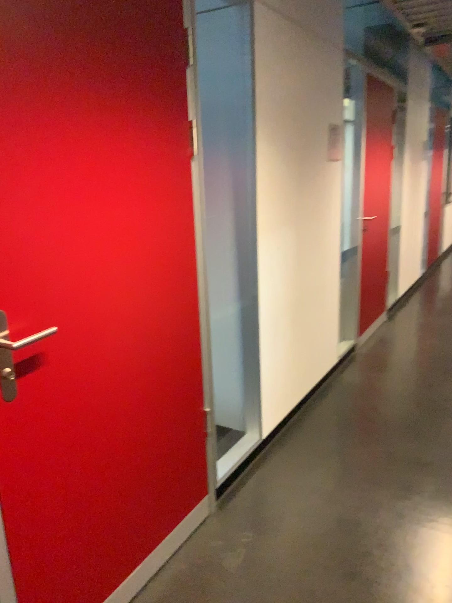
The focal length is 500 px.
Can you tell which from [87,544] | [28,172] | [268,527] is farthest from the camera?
[268,527]

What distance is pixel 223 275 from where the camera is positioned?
2.57 metres

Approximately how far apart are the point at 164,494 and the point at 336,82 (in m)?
2.56

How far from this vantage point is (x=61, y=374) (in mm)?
1392

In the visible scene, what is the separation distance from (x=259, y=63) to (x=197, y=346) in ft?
4.19

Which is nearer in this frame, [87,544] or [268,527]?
[87,544]

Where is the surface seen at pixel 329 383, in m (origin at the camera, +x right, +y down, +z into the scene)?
(0.72, 0.61, 3.48)

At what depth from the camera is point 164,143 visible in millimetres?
1701

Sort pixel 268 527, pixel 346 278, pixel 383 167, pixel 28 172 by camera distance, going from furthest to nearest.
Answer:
pixel 383 167
pixel 346 278
pixel 268 527
pixel 28 172

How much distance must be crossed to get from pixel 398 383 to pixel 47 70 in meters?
2.95

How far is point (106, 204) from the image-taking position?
1.48 metres

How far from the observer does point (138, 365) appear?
168 centimetres

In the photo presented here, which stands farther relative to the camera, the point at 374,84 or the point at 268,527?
the point at 374,84

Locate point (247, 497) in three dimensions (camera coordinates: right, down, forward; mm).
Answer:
(101, 920, 2295)

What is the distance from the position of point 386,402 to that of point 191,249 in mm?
1900

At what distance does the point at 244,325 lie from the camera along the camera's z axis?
8.27ft

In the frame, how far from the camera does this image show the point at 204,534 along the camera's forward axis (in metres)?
2.07

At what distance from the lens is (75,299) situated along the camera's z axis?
55.6 inches

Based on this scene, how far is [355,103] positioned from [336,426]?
222 cm

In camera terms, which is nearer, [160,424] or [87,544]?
[87,544]

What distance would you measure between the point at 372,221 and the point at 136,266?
3.01m

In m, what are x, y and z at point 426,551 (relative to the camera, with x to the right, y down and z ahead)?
(0.77, 0.98, 1.93)

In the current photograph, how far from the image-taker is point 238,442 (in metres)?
2.65
